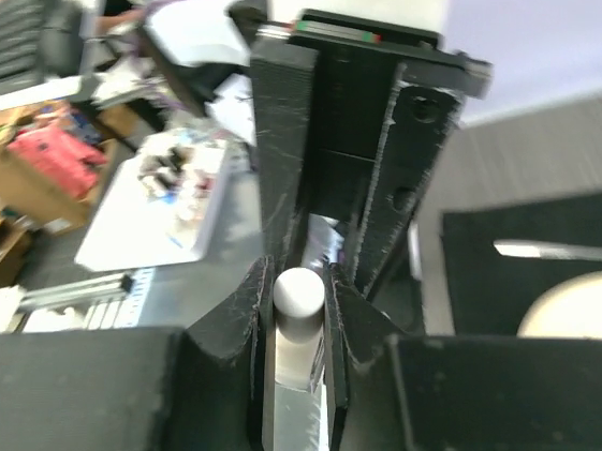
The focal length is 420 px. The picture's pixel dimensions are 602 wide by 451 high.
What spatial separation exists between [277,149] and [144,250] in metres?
0.644

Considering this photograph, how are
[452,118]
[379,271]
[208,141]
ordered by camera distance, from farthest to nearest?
[208,141] > [379,271] > [452,118]

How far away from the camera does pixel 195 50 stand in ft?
1.272

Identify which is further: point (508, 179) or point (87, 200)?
point (87, 200)

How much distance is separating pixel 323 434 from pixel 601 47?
0.666 m

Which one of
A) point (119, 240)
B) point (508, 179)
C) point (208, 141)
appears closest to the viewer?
point (508, 179)

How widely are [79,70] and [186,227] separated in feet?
0.951

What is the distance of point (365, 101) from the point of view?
5.86 inches

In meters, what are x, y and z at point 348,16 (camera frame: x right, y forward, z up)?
(0.016, 0.139, 0.070)

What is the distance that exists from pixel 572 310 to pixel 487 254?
11.1 centimetres

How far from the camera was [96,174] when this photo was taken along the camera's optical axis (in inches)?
99.20

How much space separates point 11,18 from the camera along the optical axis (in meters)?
0.595

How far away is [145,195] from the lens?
0.820 meters

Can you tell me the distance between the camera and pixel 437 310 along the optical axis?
1.643 feet

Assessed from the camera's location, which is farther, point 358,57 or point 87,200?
point 87,200

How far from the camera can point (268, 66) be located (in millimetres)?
133

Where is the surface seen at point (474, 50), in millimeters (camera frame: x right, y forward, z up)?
(267, 632, 269)

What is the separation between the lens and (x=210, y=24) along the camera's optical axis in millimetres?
326

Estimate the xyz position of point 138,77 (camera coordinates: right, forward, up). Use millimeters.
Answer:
(-465, 1204, 425)

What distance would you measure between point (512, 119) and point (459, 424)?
0.697m

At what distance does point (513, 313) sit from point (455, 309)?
62 millimetres

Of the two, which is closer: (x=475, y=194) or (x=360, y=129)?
(x=360, y=129)

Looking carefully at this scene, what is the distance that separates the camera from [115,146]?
2684 mm
